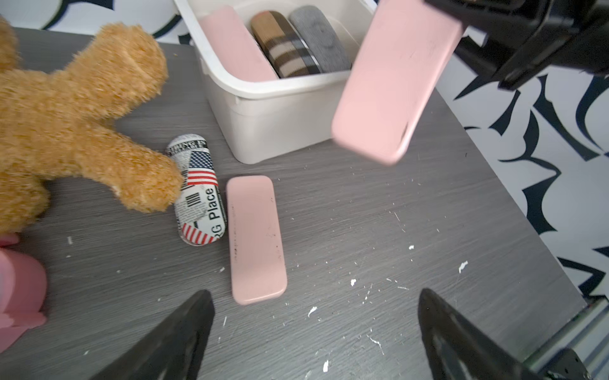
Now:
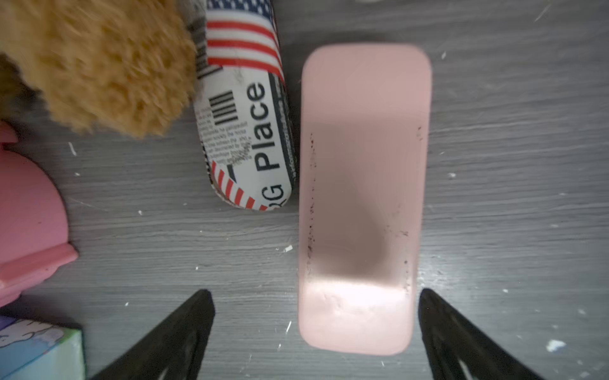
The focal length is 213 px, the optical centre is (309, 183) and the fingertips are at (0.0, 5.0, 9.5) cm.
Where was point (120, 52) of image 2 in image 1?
[167, 178]
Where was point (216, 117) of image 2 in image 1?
[188, 203]
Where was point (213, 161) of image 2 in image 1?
[185, 223]
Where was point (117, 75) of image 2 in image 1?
[163, 185]
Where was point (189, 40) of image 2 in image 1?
[182, 176]
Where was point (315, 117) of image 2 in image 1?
[233, 199]
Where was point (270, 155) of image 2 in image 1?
[216, 212]
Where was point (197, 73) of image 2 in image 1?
[181, 188]
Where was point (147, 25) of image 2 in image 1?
[174, 172]
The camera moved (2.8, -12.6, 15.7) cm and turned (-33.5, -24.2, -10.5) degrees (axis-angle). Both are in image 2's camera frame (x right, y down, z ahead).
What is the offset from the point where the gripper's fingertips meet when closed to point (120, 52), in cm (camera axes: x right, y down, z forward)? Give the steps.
Match in image 1: (167, 178)
Lens distortion: small
Corrected for the turn = (167, 178) rotated by (33.5, 24.2, 10.5) degrees = (273, 27)
Shift in x = 273 − 120 = 153 px
Pixels from centre = 273 − 309 = -36 px
Depth = (focal length × move right − pixels from centre × move ahead) ÷ shift = (213 × 2.8 − (-36) × 15.7) ÷ 153 = (596.4 − (-565.2)) ÷ 153 = 1161.6 ÷ 153 = 7.6 cm
Right of the camera ≈ -6.8 cm
Down from the camera ≈ -4.4 cm
Offset = (right, down, depth) − fingertips = (-6.8, -4.4, 7.6) − (0.0, 5.0, 9.5) = (-6.8, -9.4, -1.9) cm
Is that point where the fingertips would close? no
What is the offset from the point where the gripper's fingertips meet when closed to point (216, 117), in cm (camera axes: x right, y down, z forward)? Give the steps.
Match in image 1: (188, 203)
Lens distortion: small
Corrected for the turn = (188, 203) rotated by (33.5, 24.2, 10.5) degrees = (292, 59)
Shift in x = 292 − 216 = 76 px
Pixels from centre = 292 − 309 = -17 px
Depth = (focal length × move right − pixels from centre × move ahead) ÷ shift = (213 × 2.8 − (-17) × 15.7) ÷ 76 = (596.4 − (-266.9)) ÷ 76 = 863.3 ÷ 76 = 11.4 cm
Right of the camera ≈ -5.0 cm
Down from the camera ≈ -3.3 cm
Offset = (right, down, depth) − fingertips = (-5.0, -3.3, 11.4) − (0.0, 5.0, 9.5) = (-5.0, -8.3, 1.9) cm
Is that point where the fingertips would close? no
